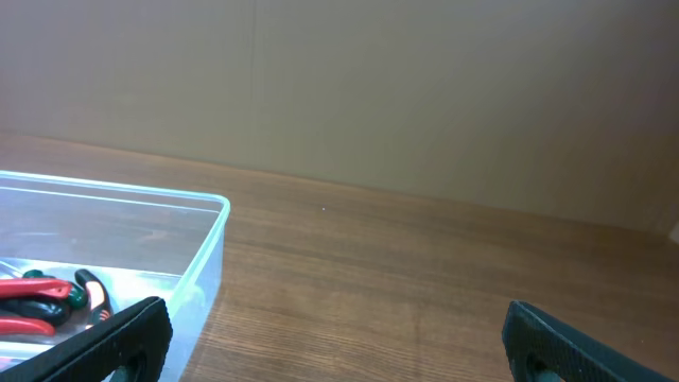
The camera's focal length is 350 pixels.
fingers to the green screwdriver forward along the tool axis - 16 centimeters.
lateral correction for the container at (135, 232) - Left.
the container offset from the gripper tips along pointing direction - 22 centimeters.
